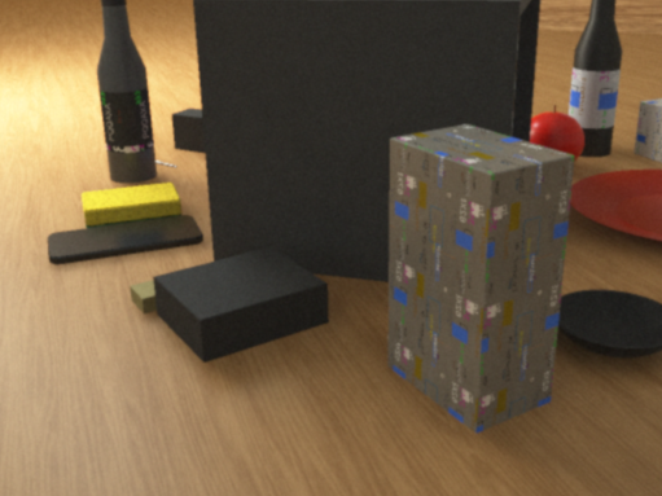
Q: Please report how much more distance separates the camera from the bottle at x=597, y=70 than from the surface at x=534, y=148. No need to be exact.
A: 21in
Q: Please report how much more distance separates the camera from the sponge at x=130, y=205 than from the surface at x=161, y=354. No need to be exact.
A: 10in
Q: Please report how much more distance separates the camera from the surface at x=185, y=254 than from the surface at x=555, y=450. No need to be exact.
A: 11in
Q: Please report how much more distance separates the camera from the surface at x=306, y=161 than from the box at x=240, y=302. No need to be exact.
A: 4in
